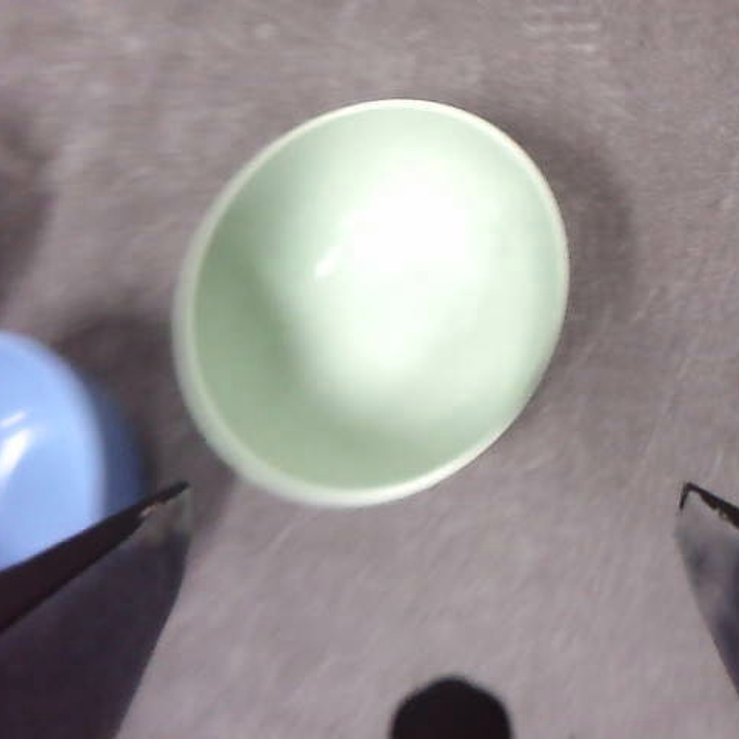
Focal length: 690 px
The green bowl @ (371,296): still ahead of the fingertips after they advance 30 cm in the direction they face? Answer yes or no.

No

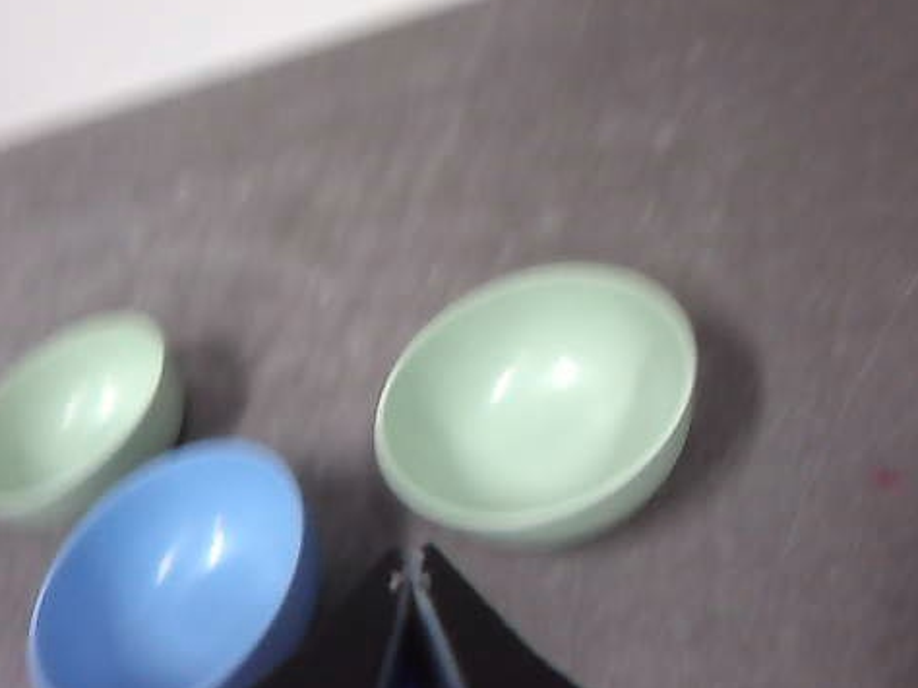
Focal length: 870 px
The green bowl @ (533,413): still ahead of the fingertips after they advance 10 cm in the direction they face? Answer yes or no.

Yes

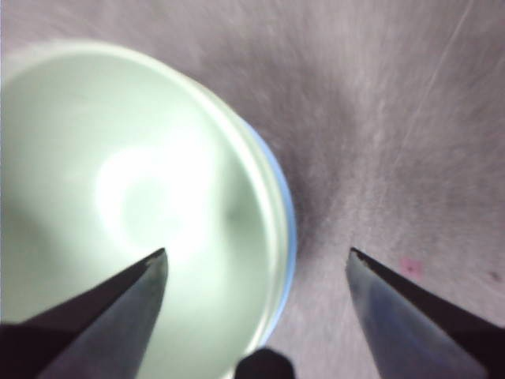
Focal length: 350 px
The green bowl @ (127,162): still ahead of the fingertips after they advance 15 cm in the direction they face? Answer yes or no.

No

